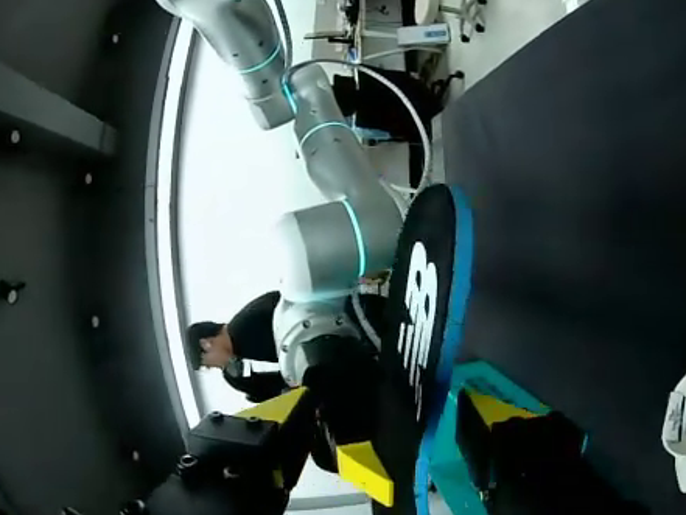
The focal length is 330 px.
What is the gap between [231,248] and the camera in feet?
10.02

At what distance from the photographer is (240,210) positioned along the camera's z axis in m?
3.03

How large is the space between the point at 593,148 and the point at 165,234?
10.262 feet

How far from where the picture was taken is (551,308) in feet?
1.50

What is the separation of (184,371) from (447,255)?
3339 mm

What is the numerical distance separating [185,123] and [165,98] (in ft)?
1.43

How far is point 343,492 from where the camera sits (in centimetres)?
275.1

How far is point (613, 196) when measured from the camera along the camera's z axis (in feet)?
1.03

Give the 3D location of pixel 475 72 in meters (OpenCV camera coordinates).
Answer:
(0.899, -1.345, 1.949)

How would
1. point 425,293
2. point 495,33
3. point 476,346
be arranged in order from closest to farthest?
point 425,293 → point 476,346 → point 495,33

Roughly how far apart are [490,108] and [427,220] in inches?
25.74

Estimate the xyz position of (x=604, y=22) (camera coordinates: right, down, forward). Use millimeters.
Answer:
(340, -334, 252)

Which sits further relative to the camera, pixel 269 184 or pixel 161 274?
pixel 269 184

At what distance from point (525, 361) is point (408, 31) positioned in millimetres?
2805

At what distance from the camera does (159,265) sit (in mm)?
2616

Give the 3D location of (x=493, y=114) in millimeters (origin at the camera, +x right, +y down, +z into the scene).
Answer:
(307, -306, 591)

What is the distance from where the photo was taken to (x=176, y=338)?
9.145ft

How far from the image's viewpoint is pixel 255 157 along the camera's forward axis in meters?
3.00

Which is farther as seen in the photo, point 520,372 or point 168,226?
point 168,226

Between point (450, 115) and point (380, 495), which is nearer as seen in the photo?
point (380, 495)

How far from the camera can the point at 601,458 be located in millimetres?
300

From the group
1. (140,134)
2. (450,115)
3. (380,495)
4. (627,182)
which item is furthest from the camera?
(140,134)

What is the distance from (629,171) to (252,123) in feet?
10.54
